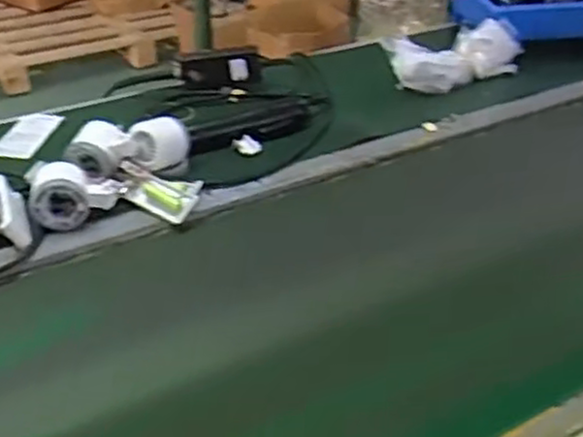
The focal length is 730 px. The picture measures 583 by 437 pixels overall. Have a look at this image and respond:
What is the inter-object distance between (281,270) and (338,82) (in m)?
0.41

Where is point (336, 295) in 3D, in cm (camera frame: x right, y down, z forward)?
(4.6, 7.9, 75.7)

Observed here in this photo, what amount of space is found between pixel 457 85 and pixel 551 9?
0.802 ft

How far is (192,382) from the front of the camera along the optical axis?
640mm

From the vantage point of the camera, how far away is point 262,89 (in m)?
1.08

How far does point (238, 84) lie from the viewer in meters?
1.07

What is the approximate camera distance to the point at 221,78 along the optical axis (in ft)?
3.50

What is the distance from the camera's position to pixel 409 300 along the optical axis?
0.73 meters

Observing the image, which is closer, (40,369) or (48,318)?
(40,369)

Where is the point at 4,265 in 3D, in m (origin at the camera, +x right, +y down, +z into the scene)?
(-0.289, 0.047, 0.737)

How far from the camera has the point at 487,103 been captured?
1041mm

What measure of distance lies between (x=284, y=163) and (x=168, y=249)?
204mm

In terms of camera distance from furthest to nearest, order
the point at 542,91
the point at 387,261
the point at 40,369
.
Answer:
the point at 542,91 → the point at 387,261 → the point at 40,369

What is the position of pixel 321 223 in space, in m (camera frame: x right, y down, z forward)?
(0.034, 0.005, 0.827)

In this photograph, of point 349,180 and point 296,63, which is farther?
point 296,63

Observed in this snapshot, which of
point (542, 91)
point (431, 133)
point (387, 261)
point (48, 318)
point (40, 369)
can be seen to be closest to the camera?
point (40, 369)

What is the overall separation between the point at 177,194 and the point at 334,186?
18.9cm

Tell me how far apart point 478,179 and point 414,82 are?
21.9 centimetres

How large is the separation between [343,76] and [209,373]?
1.982 ft

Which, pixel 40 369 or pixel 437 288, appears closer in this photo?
pixel 40 369

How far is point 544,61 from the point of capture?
1.12 m

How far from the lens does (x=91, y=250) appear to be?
776mm

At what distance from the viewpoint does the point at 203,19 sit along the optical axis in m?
1.37
